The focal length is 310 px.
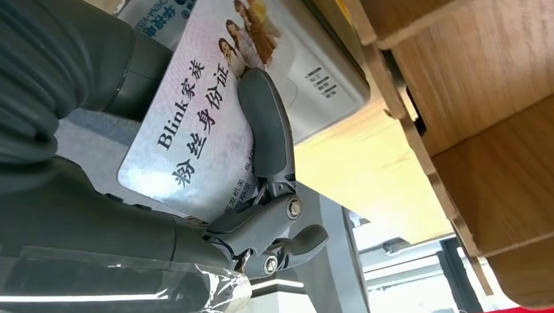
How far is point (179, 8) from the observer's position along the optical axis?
0.383ft

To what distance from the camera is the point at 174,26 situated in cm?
12.1

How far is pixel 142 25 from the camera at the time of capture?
0.400ft

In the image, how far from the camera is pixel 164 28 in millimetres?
122
